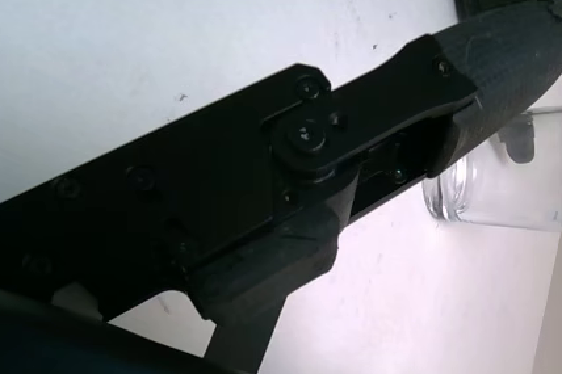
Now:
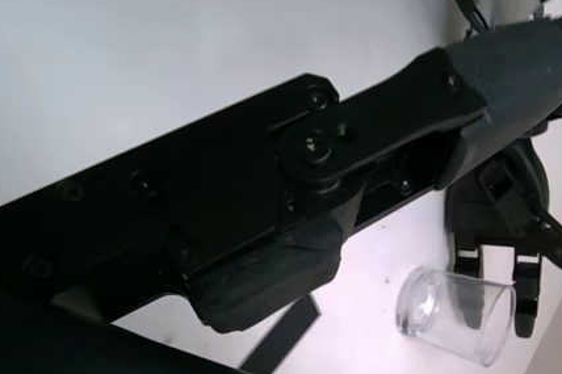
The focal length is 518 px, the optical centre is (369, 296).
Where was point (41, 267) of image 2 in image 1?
on the gripper
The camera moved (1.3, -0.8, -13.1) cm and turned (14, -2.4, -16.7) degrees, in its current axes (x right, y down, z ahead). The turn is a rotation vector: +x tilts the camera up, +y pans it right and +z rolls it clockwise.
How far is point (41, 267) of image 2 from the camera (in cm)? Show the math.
Same point in image 1: it moves with the camera, so can't triangulate
Depth by eye ≈ 6.5 cm
